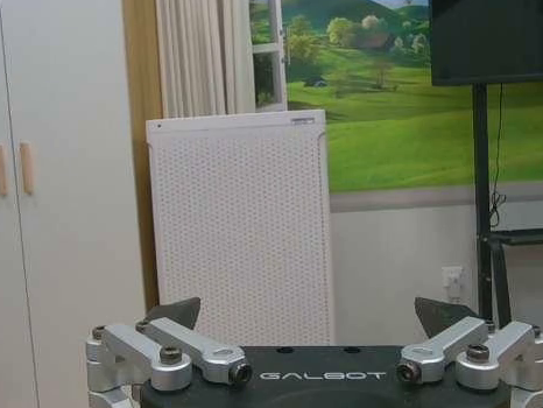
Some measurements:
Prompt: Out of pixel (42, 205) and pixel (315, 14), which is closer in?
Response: pixel (42, 205)

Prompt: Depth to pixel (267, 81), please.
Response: approx. 6.3 feet

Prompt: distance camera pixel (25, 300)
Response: approx. 5.1 feet

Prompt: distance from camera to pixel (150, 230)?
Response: approx. 5.1 feet

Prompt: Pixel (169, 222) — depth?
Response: approx. 4.7 feet

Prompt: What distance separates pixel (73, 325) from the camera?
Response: approx. 5.0 feet

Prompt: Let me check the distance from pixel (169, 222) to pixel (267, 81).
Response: approx. 2.6 feet

